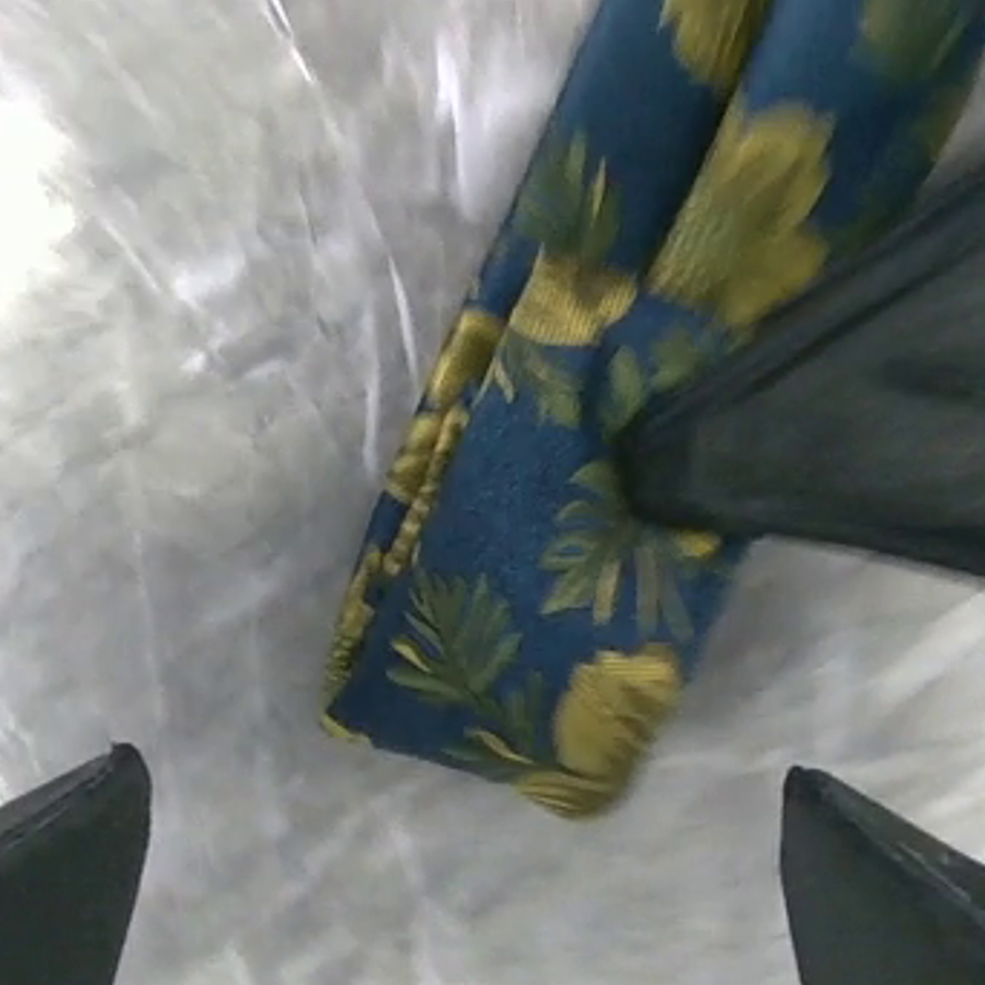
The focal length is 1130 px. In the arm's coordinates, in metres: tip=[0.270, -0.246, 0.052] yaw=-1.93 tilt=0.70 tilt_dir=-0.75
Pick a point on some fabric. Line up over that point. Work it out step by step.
Fabric: at (756, 110)
Where the gripper would land: (451, 773)
Error right in the image ≈ 0.044 m
Error up in the image ≈ 0.088 m
Image right, in the arm's axes = (cos(yaw), sin(yaw)) = (cos(-1.93), sin(-1.93)) = (-0.352, -0.936)
Image up, in the arm's axes = (-sin(yaw), cos(yaw)) = (0.936, -0.352)
Move = error right * image right + error up * image up = 0.044 * (-0.352, -0.936) + 0.088 * (0.936, -0.352) = (0.067, -0.072) m
New position = tip + move = (0.270, -0.246) + (0.067, -0.072) = (0.337, -0.318) m
Distance to move = sqrt(0.067^2 + (-0.072)^2) = 0.098 m
Lined up to begin with (within 0.02 m)? 0.098 >= 0.02, so no
